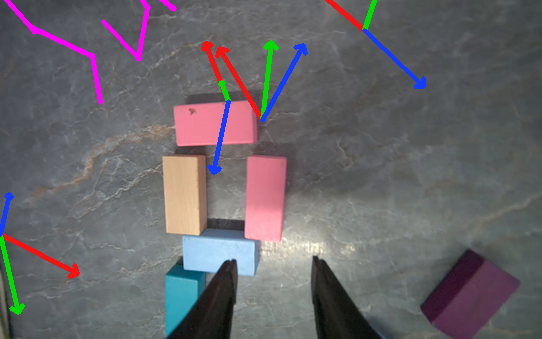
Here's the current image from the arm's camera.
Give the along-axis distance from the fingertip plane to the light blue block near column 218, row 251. It's 1.8 inches.
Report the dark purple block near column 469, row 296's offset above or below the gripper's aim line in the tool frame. 2.0 inches down in the wrist view.
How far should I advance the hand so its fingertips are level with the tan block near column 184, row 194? 2.5 inches along the approach axis.
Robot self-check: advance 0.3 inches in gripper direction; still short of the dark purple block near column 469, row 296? Yes
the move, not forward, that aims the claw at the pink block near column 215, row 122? Correction is 1.7 inches left and 2.0 inches up.
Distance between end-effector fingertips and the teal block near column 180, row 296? approx 4.6 inches
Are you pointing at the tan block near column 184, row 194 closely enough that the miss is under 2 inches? No
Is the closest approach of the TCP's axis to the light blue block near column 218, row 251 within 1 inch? No
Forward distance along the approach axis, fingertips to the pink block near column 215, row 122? Roughly 3.0 inches ahead of the tips.
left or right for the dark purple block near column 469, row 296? Right!
